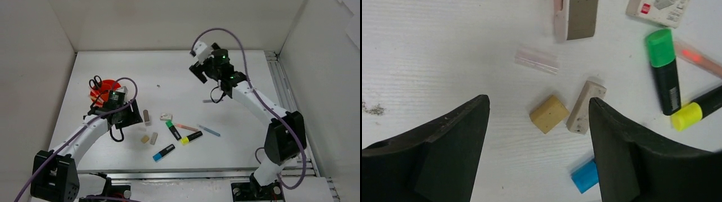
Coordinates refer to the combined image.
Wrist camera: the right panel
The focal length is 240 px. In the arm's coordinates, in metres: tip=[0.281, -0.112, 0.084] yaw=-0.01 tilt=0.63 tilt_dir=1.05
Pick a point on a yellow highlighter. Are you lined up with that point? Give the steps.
Yellow highlighter: at (708, 105)
Where the gripper would land if lowered straight down: (513, 66)
Error right in the picture ≈ 0.230 m
Error up in the picture ≈ -0.068 m
Picture right, in the arm's axes = (cos(yaw), sin(yaw)) = (cos(-0.01), sin(-0.01)) = (1.000, -0.010)
Picture up, in the arm's axes = (-sin(yaw), cos(yaw)) = (0.010, 1.000)
Move = error right × picture right + error up × picture up = 0.230 × (1.000, -0.010) + (-0.068) × (0.010, 1.000) = (0.229, -0.070) m
Goal = tip + move = (0.281, -0.112) + (0.229, -0.070) = (0.510, -0.182) m
Length of the move = √(0.229² + (-0.070)²) = 0.239 m
Lined up (within 0.02 m)? 0.239 ≥ 0.02, so no
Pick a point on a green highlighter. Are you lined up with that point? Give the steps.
Green highlighter: at (664, 70)
Where the gripper would land if lowered straight down: (513, 66)
Error right in the picture ≈ 0.151 m
Error up in the picture ≈ -0.014 m
Picture right, in the arm's axes = (cos(yaw), sin(yaw)) = (cos(-0.01), sin(-0.01)) = (1.000, -0.010)
Picture up, in the arm's axes = (-sin(yaw), cos(yaw)) = (0.010, 1.000)
Move = error right × picture right + error up × picture up = 0.151 × (1.000, -0.010) + (-0.014) × (0.010, 1.000) = (0.151, -0.016) m
Goal = tip + move = (0.281, -0.112) + (0.151, -0.016) = (0.432, -0.128) m
Length of the move = √(0.151² + (-0.016)²) = 0.152 m
Lined up (within 0.02 m)? 0.152 ≥ 0.02, so no
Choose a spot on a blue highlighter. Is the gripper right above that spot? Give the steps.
Blue highlighter: at (585, 175)
Where the gripper would land if lowered straight down: (513, 66)
Error right in the picture ≈ 0.072 m
Error up in the picture ≈ -0.133 m
Picture right, in the arm's axes = (cos(yaw), sin(yaw)) = (cos(-0.01), sin(-0.01)) = (1.000, -0.010)
Picture up, in the arm's axes = (-sin(yaw), cos(yaw)) = (0.010, 1.000)
Move = error right × picture right + error up × picture up = 0.072 × (1.000, -0.010) + (-0.133) × (0.010, 1.000) = (0.071, -0.134) m
Goal = tip + move = (0.281, -0.112) + (0.071, -0.134) = (0.352, -0.246) m
Length of the move = √(0.071² + (-0.134)²) = 0.152 m
Lined up (within 0.02 m)? 0.152 ≥ 0.02, so no
